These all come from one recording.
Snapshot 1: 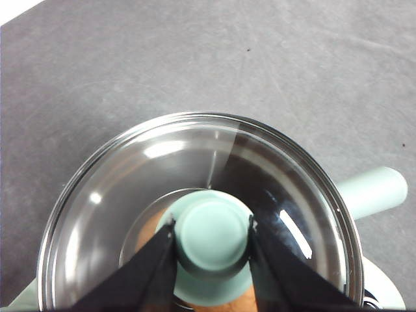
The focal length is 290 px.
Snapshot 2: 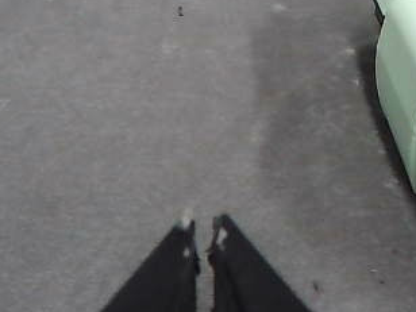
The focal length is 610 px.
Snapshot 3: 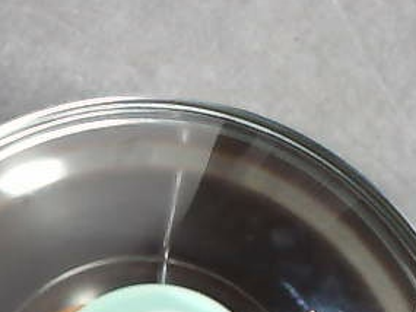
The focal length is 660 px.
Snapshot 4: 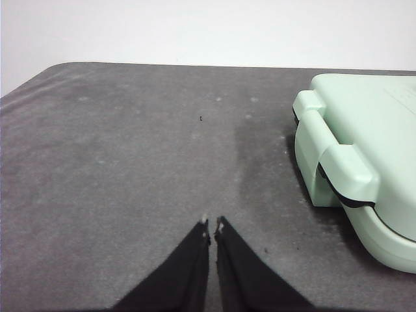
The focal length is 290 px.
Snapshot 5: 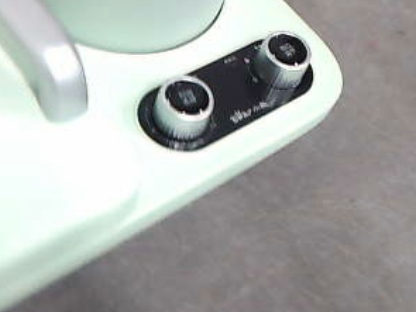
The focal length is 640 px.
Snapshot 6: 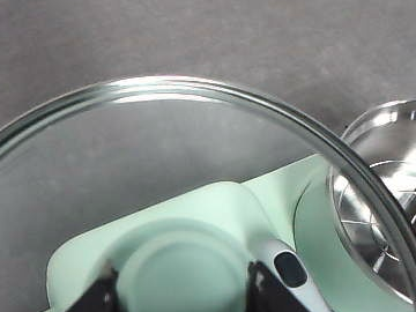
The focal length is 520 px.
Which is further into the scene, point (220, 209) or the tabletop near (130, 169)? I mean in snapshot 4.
the tabletop near (130, 169)
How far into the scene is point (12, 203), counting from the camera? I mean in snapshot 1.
30.5 centimetres
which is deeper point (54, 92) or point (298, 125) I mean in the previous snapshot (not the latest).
point (298, 125)
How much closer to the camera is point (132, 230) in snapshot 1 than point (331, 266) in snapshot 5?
25.3 centimetres
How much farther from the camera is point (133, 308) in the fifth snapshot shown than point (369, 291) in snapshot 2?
11.3 centimetres
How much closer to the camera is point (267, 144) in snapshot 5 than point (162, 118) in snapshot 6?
12.3 centimetres
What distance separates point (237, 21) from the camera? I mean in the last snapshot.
58.6 centimetres
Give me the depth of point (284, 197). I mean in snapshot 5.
44.7 centimetres
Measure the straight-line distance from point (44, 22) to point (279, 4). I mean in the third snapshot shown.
13.3 centimetres
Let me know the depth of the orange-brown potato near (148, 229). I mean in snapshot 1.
17.4 centimetres
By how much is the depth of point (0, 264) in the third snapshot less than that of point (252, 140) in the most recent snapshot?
34.7 centimetres
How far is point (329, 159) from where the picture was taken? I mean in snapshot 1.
36.3 centimetres
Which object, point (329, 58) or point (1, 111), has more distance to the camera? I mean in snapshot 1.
point (329, 58)
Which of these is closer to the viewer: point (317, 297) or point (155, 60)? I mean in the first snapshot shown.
point (317, 297)
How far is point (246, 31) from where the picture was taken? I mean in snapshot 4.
65.2 centimetres
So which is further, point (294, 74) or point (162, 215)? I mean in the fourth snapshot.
point (294, 74)
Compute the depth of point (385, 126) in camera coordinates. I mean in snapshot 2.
34.8 centimetres
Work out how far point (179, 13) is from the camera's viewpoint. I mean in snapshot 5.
38.9 centimetres
